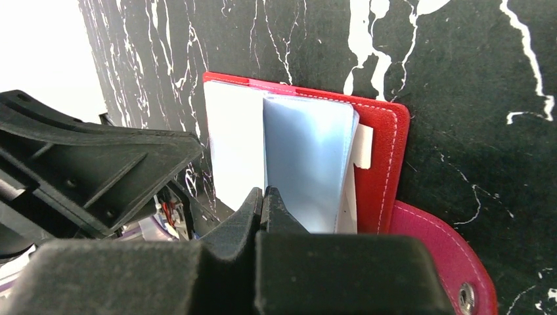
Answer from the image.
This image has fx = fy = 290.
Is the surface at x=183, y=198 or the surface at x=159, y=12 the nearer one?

the surface at x=159, y=12

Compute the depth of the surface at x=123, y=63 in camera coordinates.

37.7 cm

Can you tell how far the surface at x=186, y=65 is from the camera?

23.8 cm

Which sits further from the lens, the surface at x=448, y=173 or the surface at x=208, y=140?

the surface at x=208, y=140

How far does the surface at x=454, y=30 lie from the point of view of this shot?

8.8 cm

